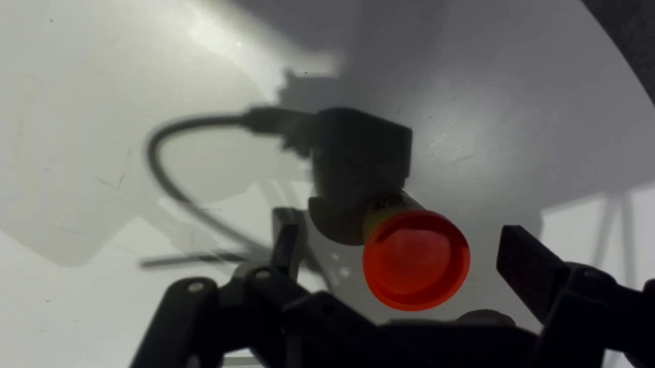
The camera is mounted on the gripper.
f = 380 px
The width across the red lid at x=417, y=260 works out to 5.1 cm.
In camera coordinates, the red lid at x=417, y=260 has a depth of 18.0 cm.
